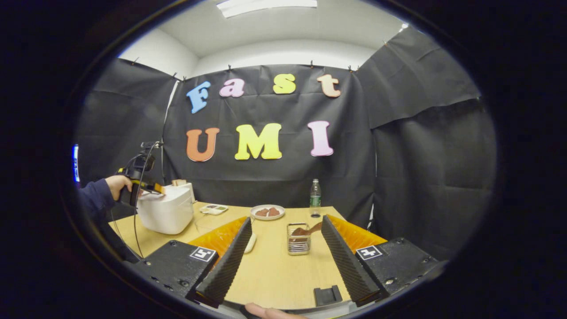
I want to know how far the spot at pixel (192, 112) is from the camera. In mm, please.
Around 985 mm

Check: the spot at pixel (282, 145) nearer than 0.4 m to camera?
No

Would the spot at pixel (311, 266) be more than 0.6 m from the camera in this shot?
No

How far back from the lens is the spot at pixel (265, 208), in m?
Around 0.808 m

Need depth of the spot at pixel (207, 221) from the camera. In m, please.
Around 0.581 m

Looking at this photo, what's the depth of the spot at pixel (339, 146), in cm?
Around 99.1 cm

